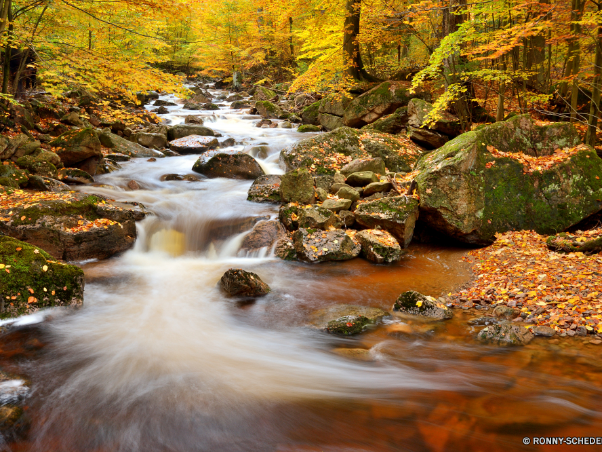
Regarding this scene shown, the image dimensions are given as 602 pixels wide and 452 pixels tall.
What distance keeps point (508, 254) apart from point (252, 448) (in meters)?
5.64

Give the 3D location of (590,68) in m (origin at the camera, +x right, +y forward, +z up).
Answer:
(7.11, 9.48, 3.87)

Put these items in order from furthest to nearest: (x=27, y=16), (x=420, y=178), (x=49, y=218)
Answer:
1. (x=27, y=16)
2. (x=420, y=178)
3. (x=49, y=218)

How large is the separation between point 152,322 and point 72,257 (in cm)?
270

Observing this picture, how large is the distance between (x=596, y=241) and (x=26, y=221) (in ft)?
31.4

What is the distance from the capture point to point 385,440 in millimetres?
2953

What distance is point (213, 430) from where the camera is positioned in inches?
123

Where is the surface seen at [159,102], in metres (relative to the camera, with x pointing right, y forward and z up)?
(-8.70, 22.85, 7.60)

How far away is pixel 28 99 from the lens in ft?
41.9

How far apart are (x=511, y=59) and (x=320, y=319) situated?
12.9m

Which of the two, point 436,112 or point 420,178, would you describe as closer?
point 420,178

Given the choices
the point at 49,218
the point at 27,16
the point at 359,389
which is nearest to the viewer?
the point at 359,389

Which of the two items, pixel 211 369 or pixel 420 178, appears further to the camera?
pixel 420 178

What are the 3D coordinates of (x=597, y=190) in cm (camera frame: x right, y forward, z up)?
(581, 758, 70)

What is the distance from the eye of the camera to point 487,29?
46.4 ft

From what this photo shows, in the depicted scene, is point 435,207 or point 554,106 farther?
point 554,106

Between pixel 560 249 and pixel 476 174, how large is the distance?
6.41 feet

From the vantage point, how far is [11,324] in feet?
14.5

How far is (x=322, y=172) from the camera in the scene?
1031cm

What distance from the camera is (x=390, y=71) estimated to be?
16.8 metres

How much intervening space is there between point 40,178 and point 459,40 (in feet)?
33.8

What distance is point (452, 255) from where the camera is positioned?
24.4 ft

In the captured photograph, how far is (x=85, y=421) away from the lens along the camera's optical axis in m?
3.21
